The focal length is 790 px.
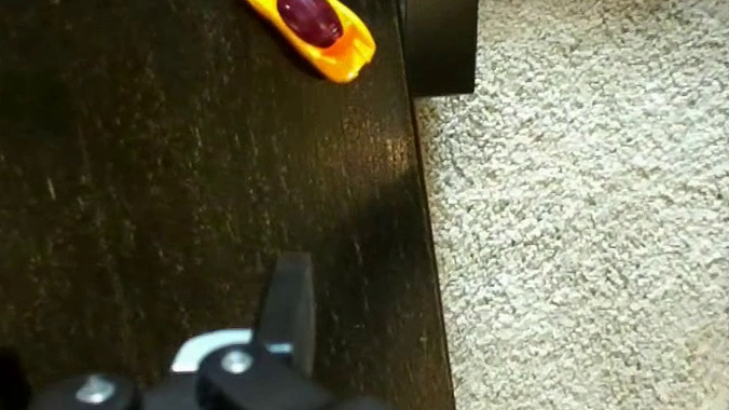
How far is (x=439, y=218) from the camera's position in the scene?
2.864 feet

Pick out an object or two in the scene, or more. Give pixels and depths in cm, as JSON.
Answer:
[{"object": "yellow toy car", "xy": [305, 14], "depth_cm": 36.6}, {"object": "table", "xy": [59, 151], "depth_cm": 35.3}]

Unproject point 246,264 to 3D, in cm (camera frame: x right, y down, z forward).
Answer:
(-5.7, 2.9, 38.6)

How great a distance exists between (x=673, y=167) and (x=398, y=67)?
26.18 inches

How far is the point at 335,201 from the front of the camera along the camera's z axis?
397mm

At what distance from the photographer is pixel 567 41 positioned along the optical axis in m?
0.891

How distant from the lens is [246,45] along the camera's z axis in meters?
0.374

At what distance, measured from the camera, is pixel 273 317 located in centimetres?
13.2

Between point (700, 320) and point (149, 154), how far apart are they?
84.2 centimetres

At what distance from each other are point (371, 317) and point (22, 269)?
6.61 inches

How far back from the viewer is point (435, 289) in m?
0.421

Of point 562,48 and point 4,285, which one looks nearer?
point 4,285

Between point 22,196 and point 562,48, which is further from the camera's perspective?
point 562,48

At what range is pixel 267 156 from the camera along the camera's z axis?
38.3 cm

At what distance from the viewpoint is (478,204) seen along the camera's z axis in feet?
2.902

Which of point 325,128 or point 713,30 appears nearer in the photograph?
point 325,128

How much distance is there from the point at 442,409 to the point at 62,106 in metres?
0.247

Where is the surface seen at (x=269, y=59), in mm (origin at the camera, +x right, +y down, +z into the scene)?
(-46, -70, 378)
